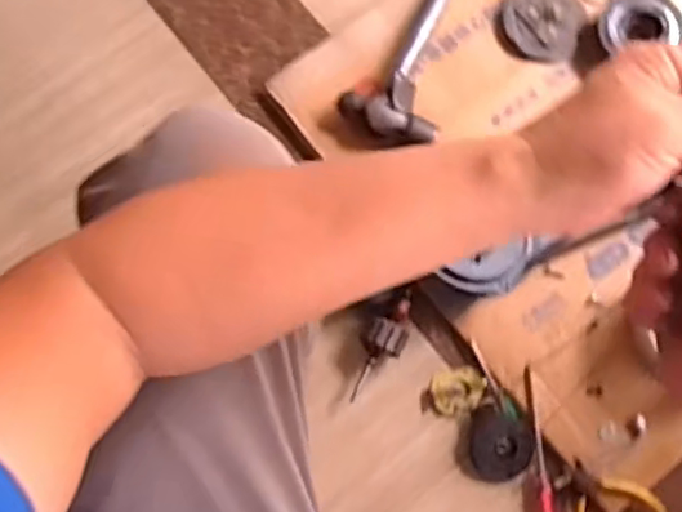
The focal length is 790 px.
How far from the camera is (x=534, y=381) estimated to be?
86.5cm

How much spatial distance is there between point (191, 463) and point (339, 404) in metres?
0.43

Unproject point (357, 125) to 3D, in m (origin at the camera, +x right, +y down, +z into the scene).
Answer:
(0.020, -0.153, 0.925)

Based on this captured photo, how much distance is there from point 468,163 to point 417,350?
0.54m

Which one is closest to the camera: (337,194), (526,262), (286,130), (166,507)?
(337,194)

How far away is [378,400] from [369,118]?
1.054 feet

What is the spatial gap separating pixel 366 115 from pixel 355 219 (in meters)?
0.57

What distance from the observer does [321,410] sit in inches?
34.33

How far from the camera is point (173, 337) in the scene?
1.203 ft

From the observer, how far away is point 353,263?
0.37 m

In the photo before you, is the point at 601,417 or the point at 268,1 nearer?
the point at 601,417

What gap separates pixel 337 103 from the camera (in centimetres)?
92.4

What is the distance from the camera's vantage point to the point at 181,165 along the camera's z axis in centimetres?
45.8

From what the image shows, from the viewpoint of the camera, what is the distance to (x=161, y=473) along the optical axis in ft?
1.47

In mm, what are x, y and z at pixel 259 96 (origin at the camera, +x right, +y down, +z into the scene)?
(-98, -193, 952)

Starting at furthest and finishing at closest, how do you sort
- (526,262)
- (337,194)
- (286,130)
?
(286,130), (526,262), (337,194)

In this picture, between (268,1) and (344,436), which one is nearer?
(344,436)

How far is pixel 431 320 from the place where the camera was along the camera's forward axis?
0.89 m

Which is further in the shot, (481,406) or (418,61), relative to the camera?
(418,61)

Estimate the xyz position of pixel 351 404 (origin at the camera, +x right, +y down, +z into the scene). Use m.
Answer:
(0.012, 0.166, 0.876)

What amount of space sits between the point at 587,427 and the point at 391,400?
0.21 metres

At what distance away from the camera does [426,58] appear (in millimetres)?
960

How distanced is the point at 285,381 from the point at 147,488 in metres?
0.10
